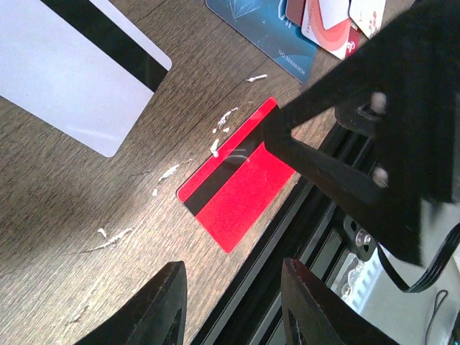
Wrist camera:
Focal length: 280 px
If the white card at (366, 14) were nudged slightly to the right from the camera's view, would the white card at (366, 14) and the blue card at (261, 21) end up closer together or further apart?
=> further apart
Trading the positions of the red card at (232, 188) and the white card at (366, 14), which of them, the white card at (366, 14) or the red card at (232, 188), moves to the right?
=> the red card
